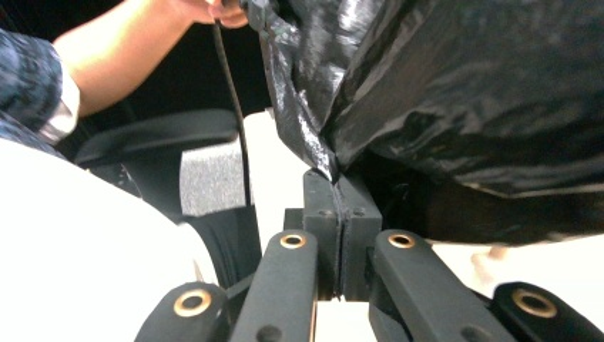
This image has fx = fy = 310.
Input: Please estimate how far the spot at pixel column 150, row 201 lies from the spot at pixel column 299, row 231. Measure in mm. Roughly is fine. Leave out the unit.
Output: 585
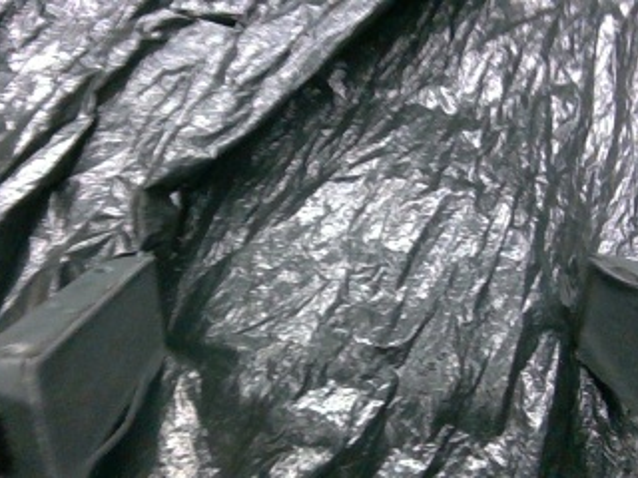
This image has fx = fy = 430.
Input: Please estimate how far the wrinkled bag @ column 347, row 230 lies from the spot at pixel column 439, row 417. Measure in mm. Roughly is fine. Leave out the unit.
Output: 51
